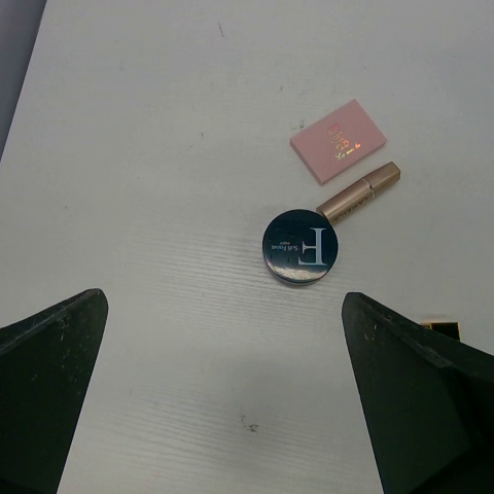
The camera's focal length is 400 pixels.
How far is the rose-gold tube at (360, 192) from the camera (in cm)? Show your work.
Real span ≈ 7.8 cm
Edge pixels: (324, 216), (398, 168)
Span in the image = √((398 − 324)² + (216 − 168)²) = 88 px
Distance from the camera = focal length × real span / span in the image = 400 × 7.8 / 88 = 35.5 cm
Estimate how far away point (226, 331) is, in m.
0.350
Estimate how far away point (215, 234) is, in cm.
36.6
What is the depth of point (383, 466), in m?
0.110
